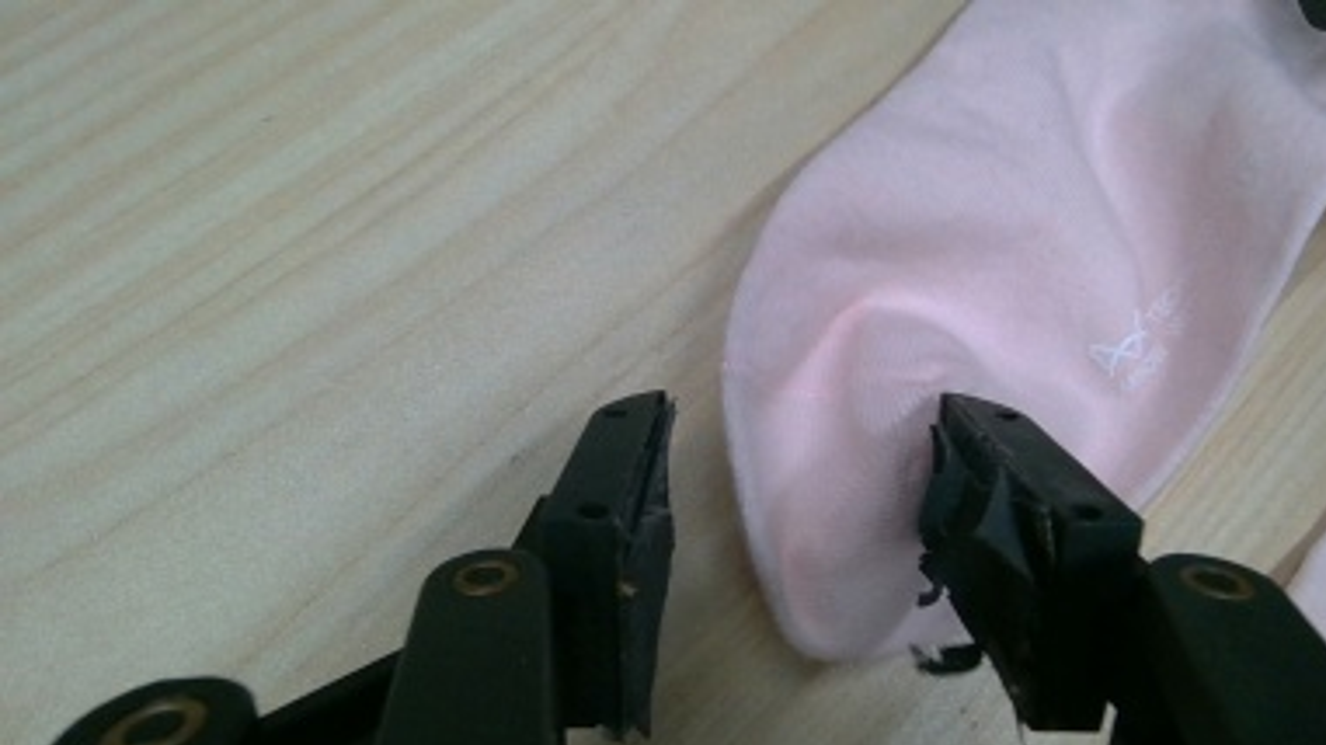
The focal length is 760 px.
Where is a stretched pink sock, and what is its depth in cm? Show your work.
Location: (1031, 241)
Endpoints: (893, 91), (1210, 419)
Span in the image = √((1210 - 893)² + (419 - 91)²) = 456 px
Actual span ≈ 7.1 cm
Distance from the camera = focal length × actual span / span in the image = 760 × 7.1 / 456 = 11.8 cm
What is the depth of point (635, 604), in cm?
7.5
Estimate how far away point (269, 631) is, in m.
0.103
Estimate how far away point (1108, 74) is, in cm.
13.0
